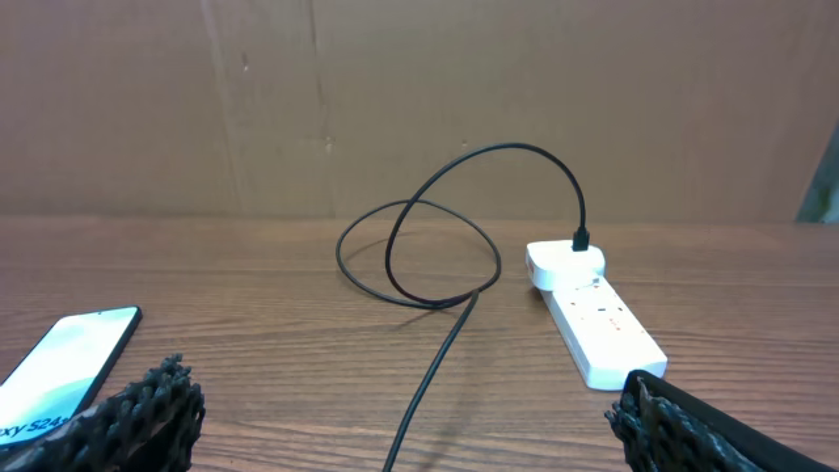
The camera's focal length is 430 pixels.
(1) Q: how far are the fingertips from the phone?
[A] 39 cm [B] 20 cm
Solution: [A] 39 cm
